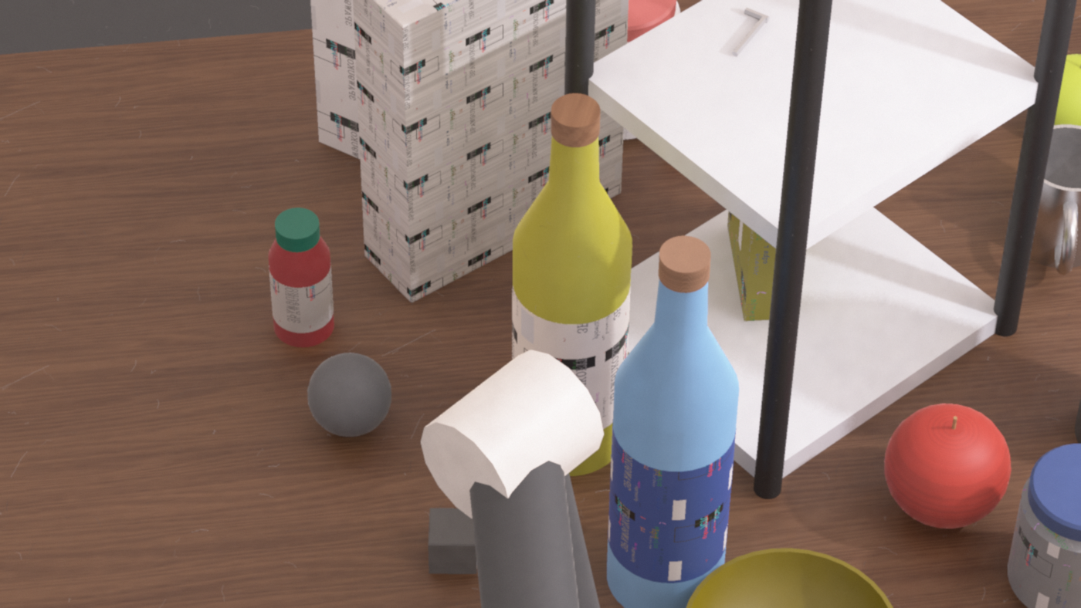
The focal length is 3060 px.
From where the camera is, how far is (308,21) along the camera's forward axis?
12.389 feet

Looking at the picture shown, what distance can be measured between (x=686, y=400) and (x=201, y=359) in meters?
0.437

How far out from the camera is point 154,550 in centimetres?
200.6

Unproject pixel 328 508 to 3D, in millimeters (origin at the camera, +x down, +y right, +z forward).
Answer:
(136, -141, 2031)

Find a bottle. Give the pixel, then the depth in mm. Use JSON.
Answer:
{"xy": [575, 267], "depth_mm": 1912}

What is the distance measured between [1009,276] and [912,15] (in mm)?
206

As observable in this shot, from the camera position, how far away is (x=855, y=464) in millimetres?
2062

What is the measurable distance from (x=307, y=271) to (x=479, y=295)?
14.5 centimetres

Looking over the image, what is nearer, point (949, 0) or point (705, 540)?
point (705, 540)

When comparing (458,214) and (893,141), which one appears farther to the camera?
(458,214)

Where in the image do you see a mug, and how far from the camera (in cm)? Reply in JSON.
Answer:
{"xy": [1060, 204], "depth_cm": 214.4}

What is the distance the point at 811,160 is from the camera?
1.814 m

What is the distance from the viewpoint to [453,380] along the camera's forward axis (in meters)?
2.110

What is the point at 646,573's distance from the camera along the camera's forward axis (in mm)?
1938

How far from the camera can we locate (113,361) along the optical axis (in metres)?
2.119

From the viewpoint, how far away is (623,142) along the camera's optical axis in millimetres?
2274

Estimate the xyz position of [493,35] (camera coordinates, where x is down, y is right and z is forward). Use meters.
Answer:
(-0.178, -0.031, 2.032)

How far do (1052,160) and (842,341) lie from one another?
222 millimetres

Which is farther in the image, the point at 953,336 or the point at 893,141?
the point at 953,336
